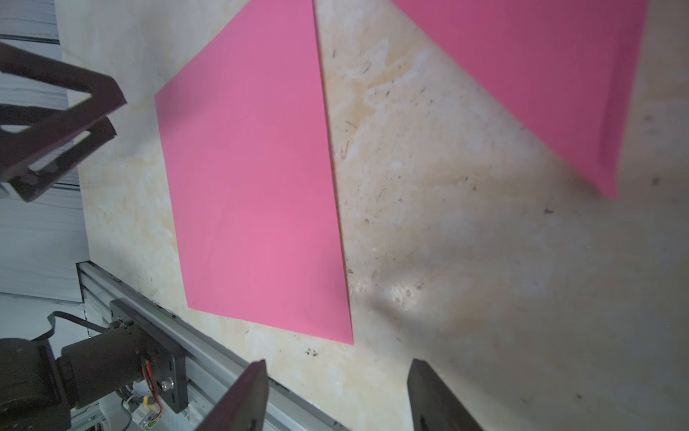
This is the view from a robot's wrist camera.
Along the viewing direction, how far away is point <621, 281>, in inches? 2.8 inches
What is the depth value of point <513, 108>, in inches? 3.1 inches
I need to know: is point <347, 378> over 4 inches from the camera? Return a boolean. true
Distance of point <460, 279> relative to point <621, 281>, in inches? 1.7 inches
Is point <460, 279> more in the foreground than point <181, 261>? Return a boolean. true
